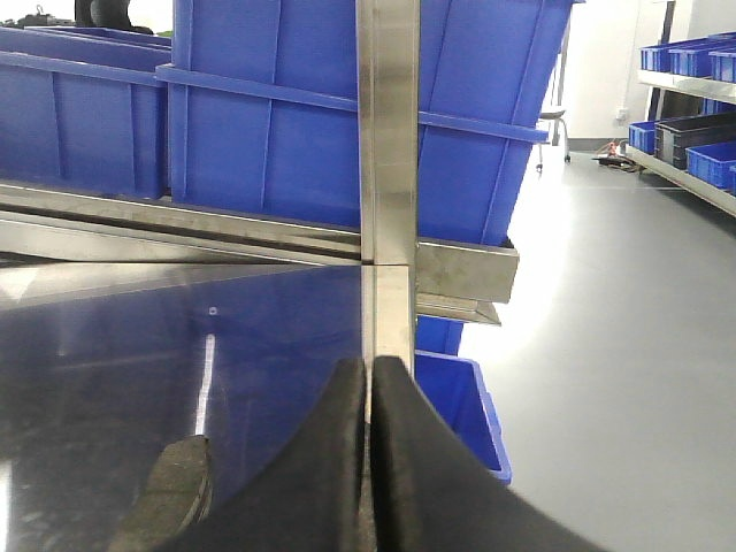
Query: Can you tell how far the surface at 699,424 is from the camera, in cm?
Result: Somewhere near 181.4 centimetres.
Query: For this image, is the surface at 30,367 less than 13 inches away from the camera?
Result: No.
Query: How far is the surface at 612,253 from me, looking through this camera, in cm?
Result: Maybe 291.3 centimetres.
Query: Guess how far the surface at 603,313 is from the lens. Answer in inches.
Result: Depth: 96.2 inches.
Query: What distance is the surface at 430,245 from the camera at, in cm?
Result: About 73.3 centimetres from the camera.
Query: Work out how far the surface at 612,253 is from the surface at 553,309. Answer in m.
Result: Approximately 0.676 metres.
